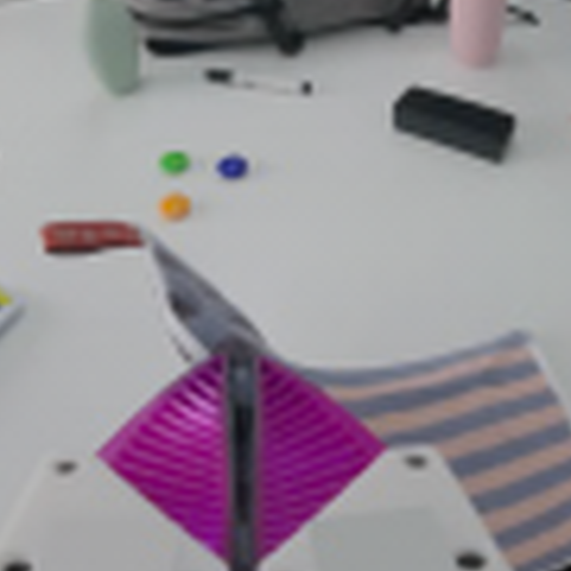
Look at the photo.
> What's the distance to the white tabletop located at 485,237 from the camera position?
About 469 millimeters.
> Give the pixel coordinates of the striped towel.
440,434
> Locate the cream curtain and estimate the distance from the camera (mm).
I can't see the cream curtain here.
